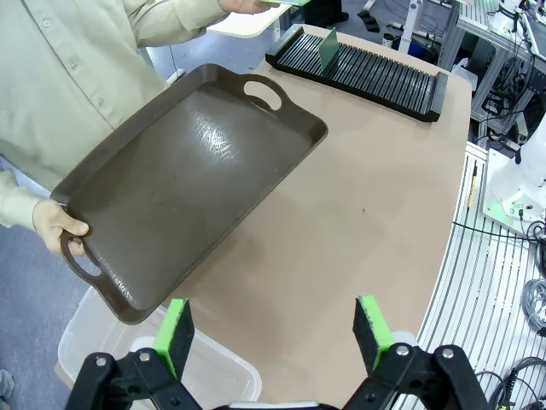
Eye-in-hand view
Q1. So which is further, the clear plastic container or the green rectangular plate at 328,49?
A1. The green rectangular plate.

